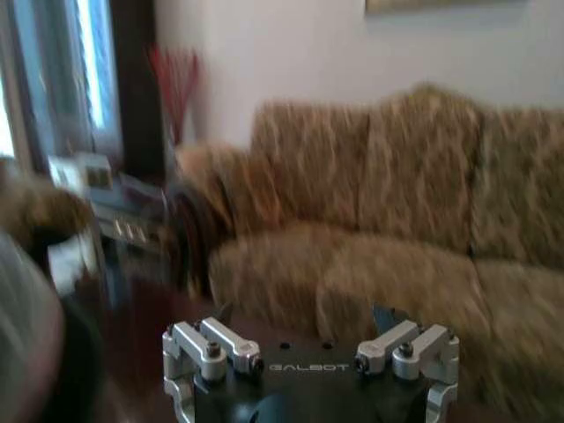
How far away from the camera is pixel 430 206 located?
143.4cm

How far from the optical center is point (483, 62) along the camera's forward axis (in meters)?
1.541

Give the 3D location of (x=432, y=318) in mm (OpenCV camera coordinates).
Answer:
(470, 245, 906)

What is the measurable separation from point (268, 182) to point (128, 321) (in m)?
0.983

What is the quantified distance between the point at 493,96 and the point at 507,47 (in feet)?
0.613

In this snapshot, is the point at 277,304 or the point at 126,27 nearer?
the point at 277,304

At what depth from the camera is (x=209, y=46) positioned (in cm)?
232.8

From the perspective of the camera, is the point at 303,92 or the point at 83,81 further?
the point at 83,81

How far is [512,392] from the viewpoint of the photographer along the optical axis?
82.1cm

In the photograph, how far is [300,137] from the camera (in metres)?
1.744

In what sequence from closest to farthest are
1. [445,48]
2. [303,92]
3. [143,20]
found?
[445,48] < [303,92] < [143,20]

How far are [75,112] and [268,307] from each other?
254.9 cm

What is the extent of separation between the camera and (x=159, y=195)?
1.887 metres

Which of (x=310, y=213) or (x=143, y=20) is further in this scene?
(x=143, y=20)

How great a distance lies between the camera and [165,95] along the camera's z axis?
2317mm

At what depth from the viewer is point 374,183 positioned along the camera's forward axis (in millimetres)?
1562

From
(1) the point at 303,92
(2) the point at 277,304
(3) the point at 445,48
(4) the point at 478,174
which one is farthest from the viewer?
(1) the point at 303,92

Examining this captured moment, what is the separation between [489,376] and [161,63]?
2482 millimetres

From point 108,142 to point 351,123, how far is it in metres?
2.069

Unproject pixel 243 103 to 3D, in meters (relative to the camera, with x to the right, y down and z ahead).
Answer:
(-0.320, -0.663, 2.256)

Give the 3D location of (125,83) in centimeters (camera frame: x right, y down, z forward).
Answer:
(-130.0, -81.4, 233.5)

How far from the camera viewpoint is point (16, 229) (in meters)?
1.074

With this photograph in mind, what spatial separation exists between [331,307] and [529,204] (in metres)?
0.955
